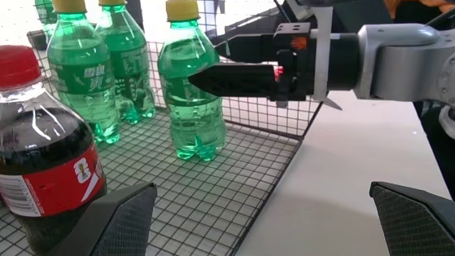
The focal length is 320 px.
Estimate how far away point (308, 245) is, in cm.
26.7
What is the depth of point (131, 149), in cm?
38.5
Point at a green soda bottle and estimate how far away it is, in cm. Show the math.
Position in the image: (77, 54)
Edge pixels: (52, 74), (110, 63)
Apparent span = sqrt((110 - 52)^2 + (74 - 63)^2) = 59 px
Real span ≈ 6.1 cm
Distance from the camera = focal length * real span / apparent span = 320 * 6.1 / 59 = 33.1 cm
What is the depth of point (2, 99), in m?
0.182
